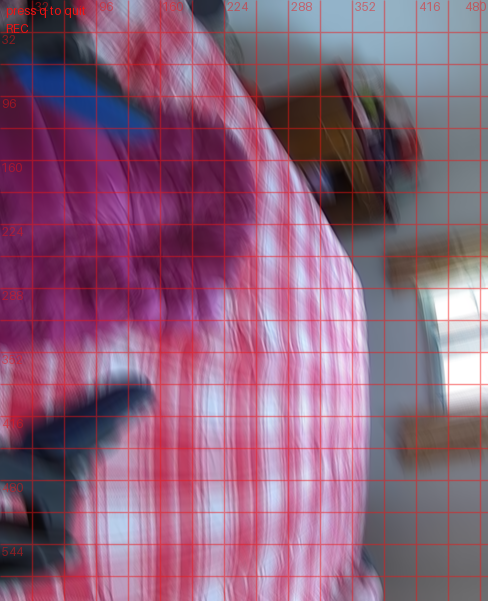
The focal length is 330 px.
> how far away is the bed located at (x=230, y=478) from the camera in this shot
~43 cm.
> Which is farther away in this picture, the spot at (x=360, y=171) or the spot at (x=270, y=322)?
The spot at (x=360, y=171).
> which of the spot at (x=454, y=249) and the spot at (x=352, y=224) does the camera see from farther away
The spot at (x=352, y=224).
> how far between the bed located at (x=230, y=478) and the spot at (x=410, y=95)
~260 cm.
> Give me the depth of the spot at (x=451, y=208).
~223 cm.
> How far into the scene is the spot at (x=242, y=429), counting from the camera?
~48 cm.
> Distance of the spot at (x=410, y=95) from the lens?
~185 cm.
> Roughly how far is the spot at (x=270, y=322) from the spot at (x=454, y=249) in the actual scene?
~210 cm.
